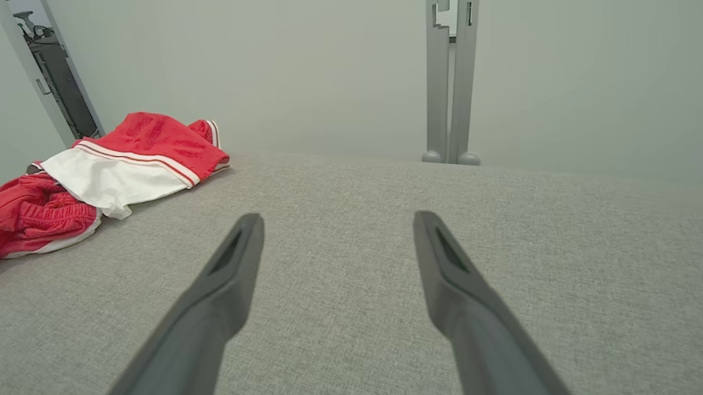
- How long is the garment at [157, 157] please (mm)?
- around 192mm
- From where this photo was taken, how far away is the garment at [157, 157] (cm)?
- Depth: 44.5cm.
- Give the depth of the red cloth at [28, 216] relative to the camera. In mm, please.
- Approximately 366mm.
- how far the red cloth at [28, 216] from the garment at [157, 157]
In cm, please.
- Around 14.0cm, point to point.
